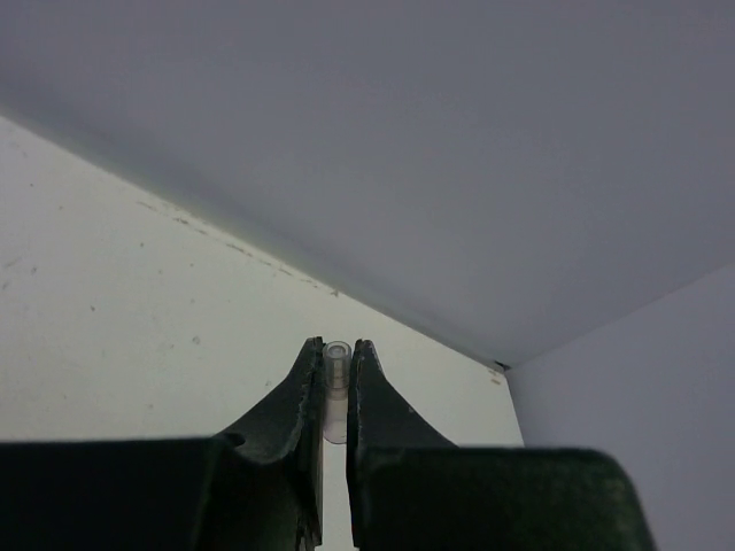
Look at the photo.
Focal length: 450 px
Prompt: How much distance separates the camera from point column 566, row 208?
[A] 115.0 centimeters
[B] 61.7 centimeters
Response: B

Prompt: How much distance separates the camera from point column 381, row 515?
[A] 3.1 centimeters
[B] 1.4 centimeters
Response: A

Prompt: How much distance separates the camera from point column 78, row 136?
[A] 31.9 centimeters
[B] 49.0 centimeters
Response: B

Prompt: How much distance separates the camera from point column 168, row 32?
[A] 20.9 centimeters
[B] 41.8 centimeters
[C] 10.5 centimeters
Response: B

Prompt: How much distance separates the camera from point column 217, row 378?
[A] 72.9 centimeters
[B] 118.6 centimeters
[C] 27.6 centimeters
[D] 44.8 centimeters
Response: D

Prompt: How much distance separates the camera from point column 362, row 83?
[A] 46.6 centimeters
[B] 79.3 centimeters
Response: A

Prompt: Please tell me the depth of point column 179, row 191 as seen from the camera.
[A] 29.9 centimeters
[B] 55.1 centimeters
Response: B

